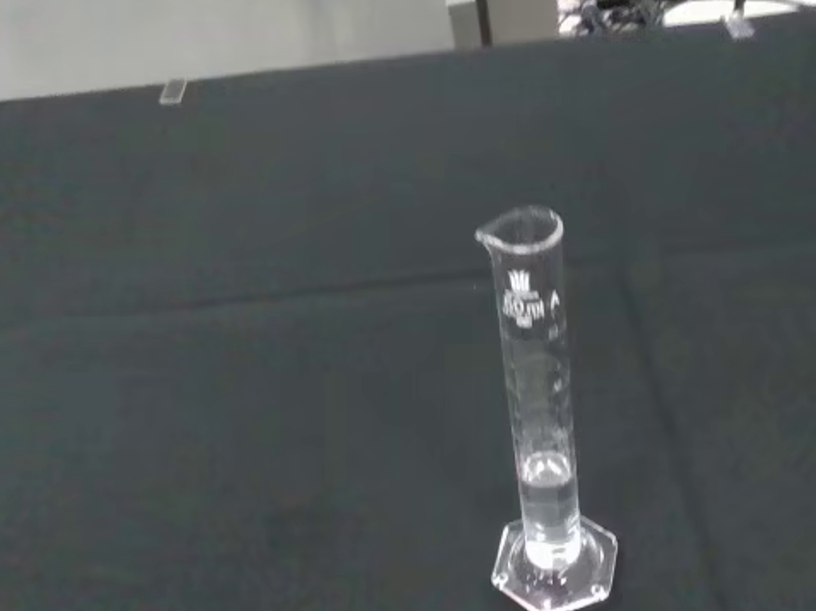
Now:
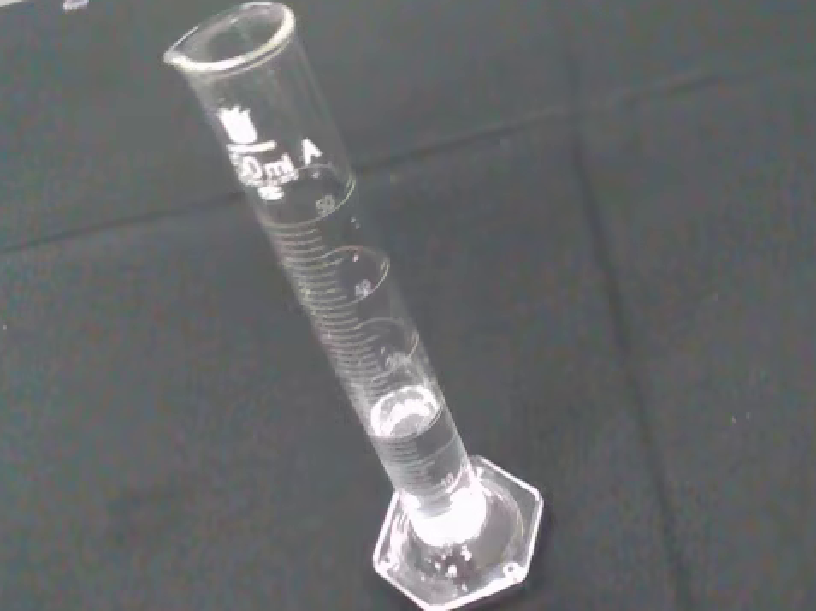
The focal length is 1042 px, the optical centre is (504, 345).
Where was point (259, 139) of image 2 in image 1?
[529, 291]
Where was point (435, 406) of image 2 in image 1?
[567, 467]
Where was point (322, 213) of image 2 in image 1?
[550, 337]
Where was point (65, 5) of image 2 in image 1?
[161, 100]
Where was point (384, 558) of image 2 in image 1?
[499, 576]
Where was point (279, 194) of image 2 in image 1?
[529, 324]
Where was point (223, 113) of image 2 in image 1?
[512, 274]
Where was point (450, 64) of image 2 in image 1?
[514, 197]
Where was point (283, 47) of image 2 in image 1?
[556, 241]
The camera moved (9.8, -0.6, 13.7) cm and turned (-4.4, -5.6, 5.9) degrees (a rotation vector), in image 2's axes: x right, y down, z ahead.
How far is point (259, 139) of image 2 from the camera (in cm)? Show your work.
Match in image 1: (529, 291)
Lens distortion: small
With the camera's turn undone = (529, 291) rotated by (4.4, 5.6, -5.9) degrees = (622, 202)
Disparity in x = 622 − 259 = 363 px
Pixels from centre = 622 − 504 = 118 px
Depth = (focal length × move right − pixels from centre × move ahead) / disparity = (1042 × 9.8 − 118 × 13.7) / 363 = (10211.6 − 1616.6) / 363 = 8595 / 363 = 23.7 cm
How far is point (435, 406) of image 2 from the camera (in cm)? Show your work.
Match in image 1: (567, 467)
Lens distortion: small
With the camera's turn undone = (567, 467) rotated by (4.4, 5.6, -5.9) degrees = (678, 375)
Disparity in x = 678 − 435 = 243 px
Pixels from centre = 678 − 504 = 174 px
Depth = (focal length × move right − pixels from centre × move ahead) / disparity = (1042 × 9.8 − 174 × 13.7) / 243 = (10211.6 − 2383.8) / 243 = 7827.8 / 243 = 32.2 cm
